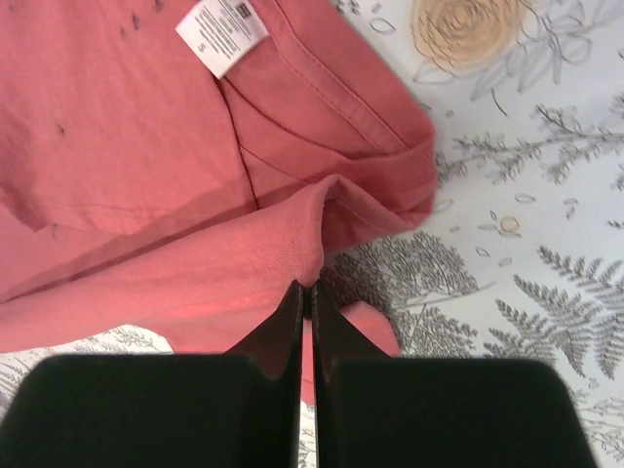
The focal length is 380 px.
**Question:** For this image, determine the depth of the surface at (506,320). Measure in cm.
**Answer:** about 20.6 cm

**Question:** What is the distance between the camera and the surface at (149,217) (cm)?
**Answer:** about 23.7 cm

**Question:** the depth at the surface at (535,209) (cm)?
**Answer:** about 17.1 cm

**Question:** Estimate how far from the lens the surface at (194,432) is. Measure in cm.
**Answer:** about 3.0 cm

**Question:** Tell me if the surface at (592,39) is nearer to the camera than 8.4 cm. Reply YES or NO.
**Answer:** NO

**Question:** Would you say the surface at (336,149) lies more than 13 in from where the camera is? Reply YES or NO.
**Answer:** NO

